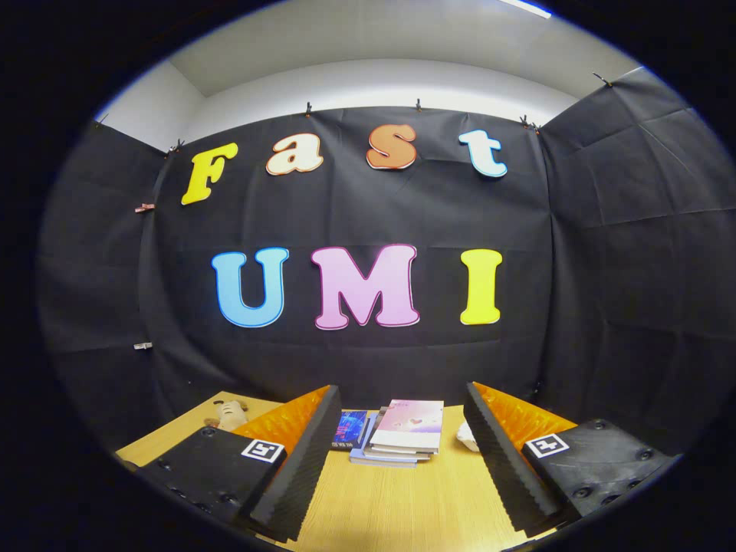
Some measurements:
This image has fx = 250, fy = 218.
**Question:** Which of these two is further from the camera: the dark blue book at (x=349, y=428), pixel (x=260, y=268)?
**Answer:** Pixel (x=260, y=268) is deeper.

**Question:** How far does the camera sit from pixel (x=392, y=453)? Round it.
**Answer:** Around 43cm.

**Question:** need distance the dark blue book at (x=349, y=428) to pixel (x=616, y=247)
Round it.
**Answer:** Somewhere around 104cm.

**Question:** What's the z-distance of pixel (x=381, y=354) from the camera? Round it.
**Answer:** Close to 85cm.

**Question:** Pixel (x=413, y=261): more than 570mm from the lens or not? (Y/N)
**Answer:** Y

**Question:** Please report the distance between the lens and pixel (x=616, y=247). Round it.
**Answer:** Roughly 52cm.

